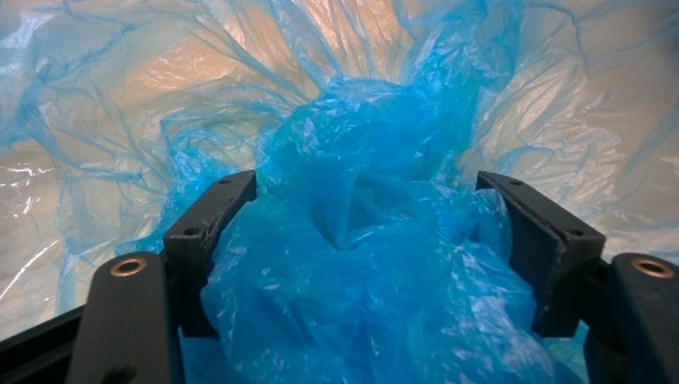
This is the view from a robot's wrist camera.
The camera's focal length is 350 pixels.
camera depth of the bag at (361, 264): 73 mm.
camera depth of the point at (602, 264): 70 mm.
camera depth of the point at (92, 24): 157 mm.
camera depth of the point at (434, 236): 78 mm.
